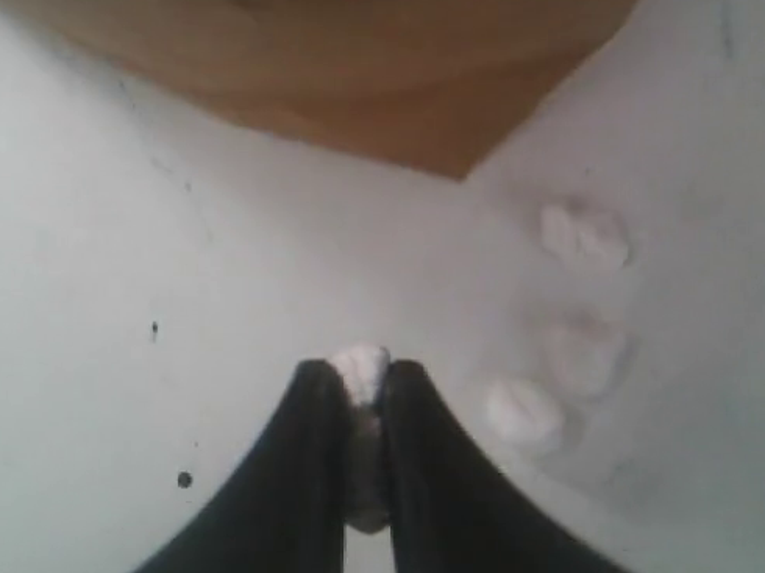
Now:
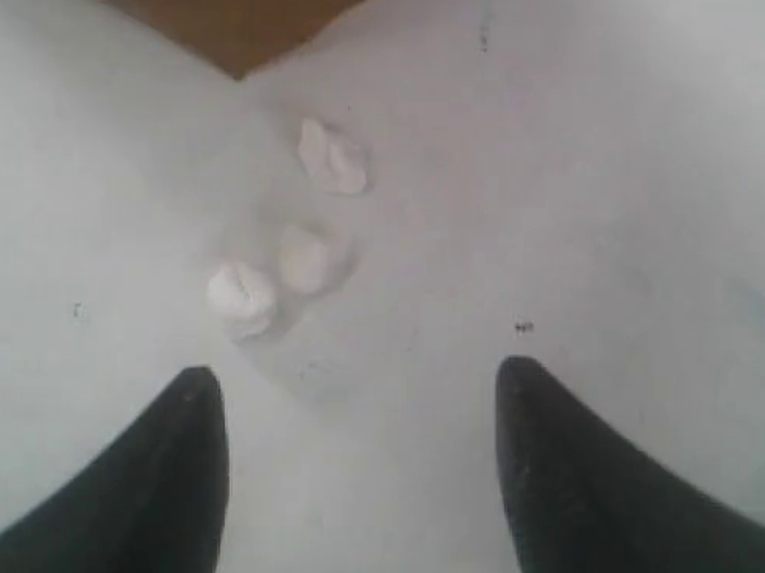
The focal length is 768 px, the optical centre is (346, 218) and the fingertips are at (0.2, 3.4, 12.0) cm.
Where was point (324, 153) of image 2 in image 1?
[573, 237]
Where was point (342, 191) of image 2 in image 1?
[602, 271]
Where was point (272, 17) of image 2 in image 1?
[483, 117]
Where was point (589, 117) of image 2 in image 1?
out of view
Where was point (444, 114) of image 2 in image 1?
[699, 152]
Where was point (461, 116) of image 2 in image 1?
[721, 148]
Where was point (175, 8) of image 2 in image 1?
[384, 138]
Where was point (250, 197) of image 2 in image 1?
[503, 302]
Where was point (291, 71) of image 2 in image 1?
[513, 150]
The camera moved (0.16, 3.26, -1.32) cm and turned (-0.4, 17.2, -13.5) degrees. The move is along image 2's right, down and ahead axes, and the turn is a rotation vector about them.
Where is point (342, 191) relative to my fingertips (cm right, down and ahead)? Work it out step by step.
Match in image 1: (602, 271)
Lens distortion: small
With the camera's turn undone = (602, 271) rotated by (0.4, -17.2, 13.5) degrees = (347, 292)
Parallax in y = 292 - 191 = 101 px
Pixels from centre = 292 - 218 = 74 px
Depth = (focal length · move down - pixels from centre · move ahead) / parallax = (768 · 3.26 - 74 · (-1.32)) / 101 = (2503.68 - (-97.68)) / 101 = 2601.36 / 101 = 25.8 cm
Right of the camera = (x - centre x) · depth / focal length = (342 - 346) · 25.8 / 768 = -0.1 cm
Down from the camera = (y - centre y) · depth / focal length = (191 - 218) · 25.8 / 768 = -0.9 cm
From the fingertips = (right, down, depth) - fingertips = (-0.1, -0.9, 25.8) - (0.2, 3.4, 12.0) = (-0.3, -4.3, 13.8) cm
Between the fingers? no
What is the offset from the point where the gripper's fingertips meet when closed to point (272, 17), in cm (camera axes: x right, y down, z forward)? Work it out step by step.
Match in image 1: (483, 117)
Lens distortion: small
With the camera's turn undone = (483, 117) rotated by (0.4, -17.2, 13.5) degrees = (273, 120)
Parallax in y = 120 - 17 = 103 px
Pixels from centre = 120 - 218 = -98 px
Depth = (focal length · move down - pixels from centre · move ahead) / parallax = (768 · 3.26 - (-98) · (-1.32)) / 103 = (2503.68 - 129.36) / 103 = 2374.32 / 103 = 23.1 cm
Right of the camera = (x - centre x) · depth / focal length = (272 - 346) · 23.1 / 768 = -2.2 cm
Down from the camera = (y - centre y) · depth / focal length = (17 - 218) · 23.1 / 768 = -6.0 cm
From the fingertips = (right, down, depth) - fingertips = (-2.2, -6.0, 23.1) - (0.2, 3.4, 12.0) = (-2.4, -9.4, 11.1) cm
Between the fingers? no
